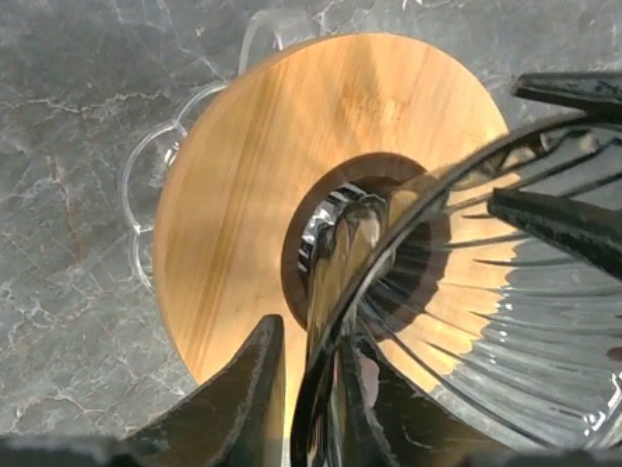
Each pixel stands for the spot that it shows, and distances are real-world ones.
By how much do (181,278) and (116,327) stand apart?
106 mm

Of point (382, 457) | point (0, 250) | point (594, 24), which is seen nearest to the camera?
point (382, 457)

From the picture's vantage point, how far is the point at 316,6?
0.835 feet

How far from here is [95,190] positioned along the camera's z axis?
22.7 cm

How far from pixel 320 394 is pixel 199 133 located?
0.231 feet

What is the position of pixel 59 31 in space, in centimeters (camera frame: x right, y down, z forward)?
(-8.7, -7.0, 21.1)

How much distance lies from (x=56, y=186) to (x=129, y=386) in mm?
87

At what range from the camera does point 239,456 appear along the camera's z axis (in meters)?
0.070

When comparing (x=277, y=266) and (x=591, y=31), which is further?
(x=591, y=31)

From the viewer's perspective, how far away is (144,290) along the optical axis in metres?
0.244

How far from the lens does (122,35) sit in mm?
221

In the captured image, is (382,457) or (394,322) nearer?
(382,457)

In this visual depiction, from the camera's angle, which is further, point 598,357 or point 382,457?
point 598,357

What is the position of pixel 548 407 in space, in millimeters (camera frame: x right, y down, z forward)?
(69, 51, 173)

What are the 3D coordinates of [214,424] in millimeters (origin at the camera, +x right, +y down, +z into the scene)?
(-13, 26, 82)

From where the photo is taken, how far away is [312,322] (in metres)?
0.158

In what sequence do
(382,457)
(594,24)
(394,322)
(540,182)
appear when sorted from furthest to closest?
1. (594,24)
2. (394,322)
3. (540,182)
4. (382,457)

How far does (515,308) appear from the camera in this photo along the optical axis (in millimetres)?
186

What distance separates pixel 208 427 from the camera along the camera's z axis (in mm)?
81

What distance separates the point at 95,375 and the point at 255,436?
17.9cm

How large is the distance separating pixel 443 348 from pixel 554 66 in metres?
0.205

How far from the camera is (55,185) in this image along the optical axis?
0.723 feet

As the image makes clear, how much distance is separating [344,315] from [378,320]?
74 mm
